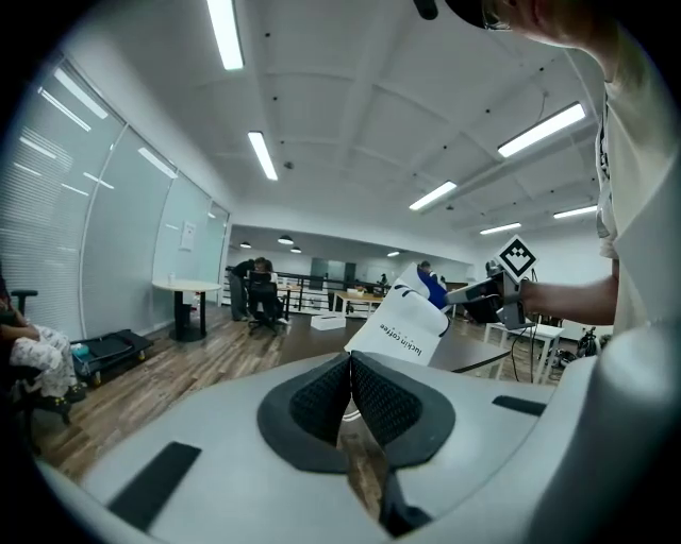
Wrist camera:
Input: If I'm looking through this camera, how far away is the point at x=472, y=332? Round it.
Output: I'd say 372 centimeters.
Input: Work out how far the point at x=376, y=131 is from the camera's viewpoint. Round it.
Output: I'd estimate 243 centimeters.
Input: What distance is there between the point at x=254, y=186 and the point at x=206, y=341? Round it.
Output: About 394 centimeters, straight-line.
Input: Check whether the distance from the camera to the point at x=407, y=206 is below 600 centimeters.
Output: yes
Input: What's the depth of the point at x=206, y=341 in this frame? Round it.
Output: It's 172 centimeters away.
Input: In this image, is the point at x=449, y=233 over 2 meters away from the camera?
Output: yes
